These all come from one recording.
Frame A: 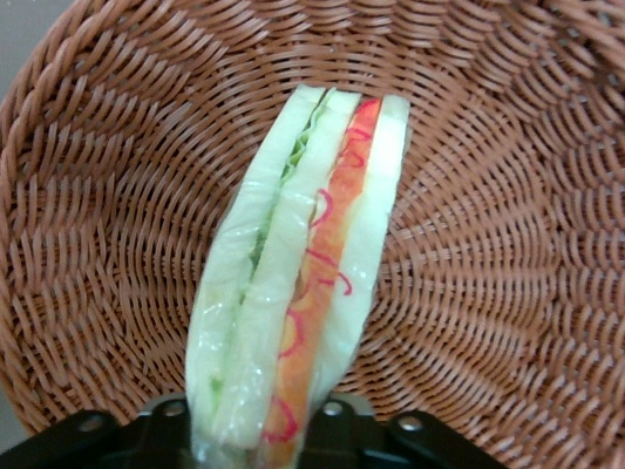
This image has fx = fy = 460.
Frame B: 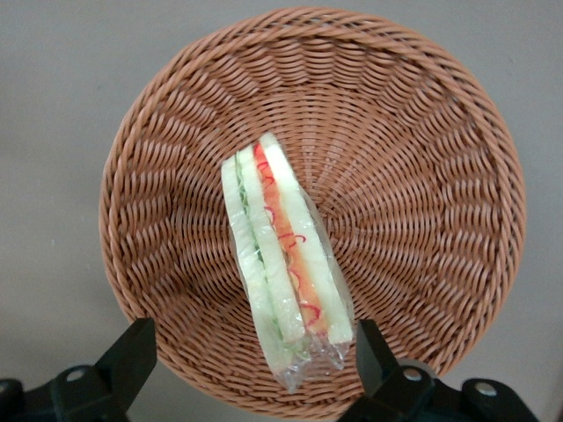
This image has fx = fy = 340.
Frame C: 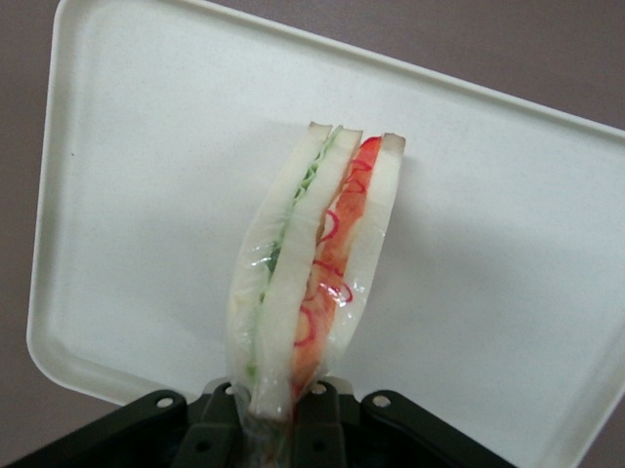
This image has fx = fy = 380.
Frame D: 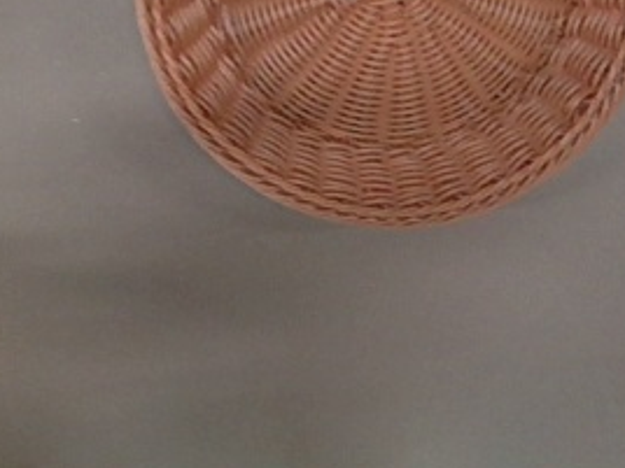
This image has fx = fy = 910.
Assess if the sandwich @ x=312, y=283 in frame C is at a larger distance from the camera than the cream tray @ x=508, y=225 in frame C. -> No.
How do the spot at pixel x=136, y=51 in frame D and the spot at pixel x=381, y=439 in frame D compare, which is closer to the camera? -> The spot at pixel x=136, y=51 in frame D.
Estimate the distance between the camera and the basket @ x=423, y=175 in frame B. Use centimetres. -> 26.6 cm.
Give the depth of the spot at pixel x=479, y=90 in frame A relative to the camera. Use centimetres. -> 20.3 cm.
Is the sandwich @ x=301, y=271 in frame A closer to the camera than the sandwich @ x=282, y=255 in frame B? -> Yes.
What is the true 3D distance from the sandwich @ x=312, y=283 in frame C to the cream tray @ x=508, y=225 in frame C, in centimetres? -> 14.2 cm.
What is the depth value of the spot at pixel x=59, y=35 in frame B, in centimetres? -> 26.5 cm.
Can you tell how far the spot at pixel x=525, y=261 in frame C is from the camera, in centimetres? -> 22.6 cm.
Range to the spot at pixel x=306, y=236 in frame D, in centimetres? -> 61.4 cm.
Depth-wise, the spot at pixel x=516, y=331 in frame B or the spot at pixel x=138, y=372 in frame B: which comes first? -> The spot at pixel x=138, y=372 in frame B.
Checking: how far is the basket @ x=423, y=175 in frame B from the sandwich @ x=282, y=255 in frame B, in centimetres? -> 14.0 cm.
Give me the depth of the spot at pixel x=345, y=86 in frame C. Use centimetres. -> 21.1 cm.
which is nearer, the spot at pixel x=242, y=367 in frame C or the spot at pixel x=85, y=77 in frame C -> The spot at pixel x=242, y=367 in frame C.
